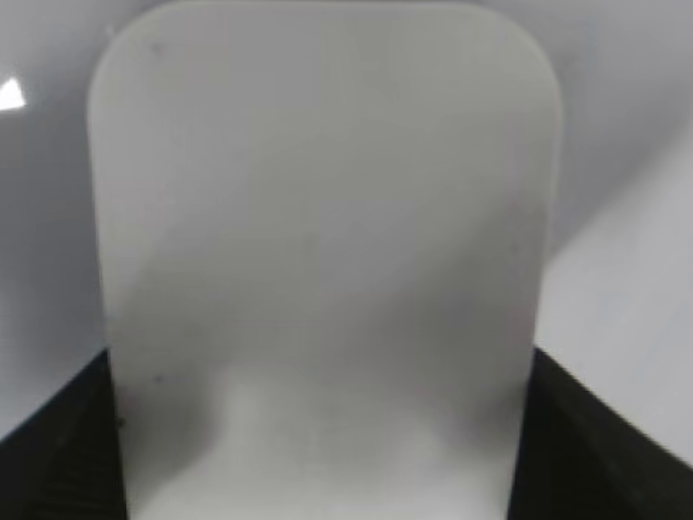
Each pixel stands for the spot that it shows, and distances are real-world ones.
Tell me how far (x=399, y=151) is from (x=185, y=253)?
31mm

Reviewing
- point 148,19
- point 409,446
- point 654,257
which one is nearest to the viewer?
point 148,19

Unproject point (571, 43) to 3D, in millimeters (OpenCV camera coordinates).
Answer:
(42, -41, 134)

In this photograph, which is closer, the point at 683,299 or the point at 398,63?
the point at 398,63

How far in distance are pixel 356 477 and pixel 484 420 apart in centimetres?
2.1

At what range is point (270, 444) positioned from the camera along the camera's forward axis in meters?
0.104

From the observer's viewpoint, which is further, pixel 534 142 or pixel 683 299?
pixel 683 299

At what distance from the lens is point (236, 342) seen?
9.7 cm

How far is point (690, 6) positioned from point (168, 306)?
11.3 centimetres

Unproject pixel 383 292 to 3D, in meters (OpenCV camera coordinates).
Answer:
(0.005, 0.004, 0.096)

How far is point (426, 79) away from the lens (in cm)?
8.7

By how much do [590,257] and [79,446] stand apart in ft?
0.370

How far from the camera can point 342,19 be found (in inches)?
3.28

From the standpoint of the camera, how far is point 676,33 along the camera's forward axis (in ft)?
0.452

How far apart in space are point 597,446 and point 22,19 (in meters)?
0.104

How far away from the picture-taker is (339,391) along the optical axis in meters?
0.101

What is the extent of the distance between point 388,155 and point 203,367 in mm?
39

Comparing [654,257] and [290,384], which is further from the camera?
[654,257]

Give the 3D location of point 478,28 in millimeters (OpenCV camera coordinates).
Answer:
(16, -28, 86)

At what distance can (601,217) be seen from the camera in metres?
0.152

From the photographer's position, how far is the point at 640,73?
14.0cm

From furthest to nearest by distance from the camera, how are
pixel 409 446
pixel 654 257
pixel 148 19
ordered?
pixel 654 257, pixel 409 446, pixel 148 19

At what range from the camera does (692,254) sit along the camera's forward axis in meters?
0.162
